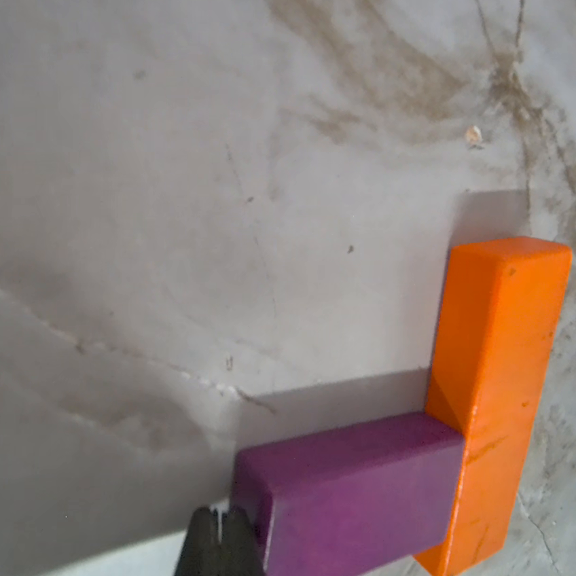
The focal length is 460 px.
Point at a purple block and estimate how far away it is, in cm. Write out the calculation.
Position in the image: (346, 494)
Opposite edges: (331, 430), (384, 563)
Apparent span = √((384 − 331)² + (563 − 430)²) = 143 px
Actual span ≈ 3.2 cm
Depth = focal length × actual span / apparent span = 460 × 3.2 / 143 = 10.3 cm
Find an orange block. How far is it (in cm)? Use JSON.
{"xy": [505, 287], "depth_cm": 10.1}
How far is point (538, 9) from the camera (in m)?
0.104
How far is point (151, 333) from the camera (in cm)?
8.1
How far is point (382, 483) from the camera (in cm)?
10.0
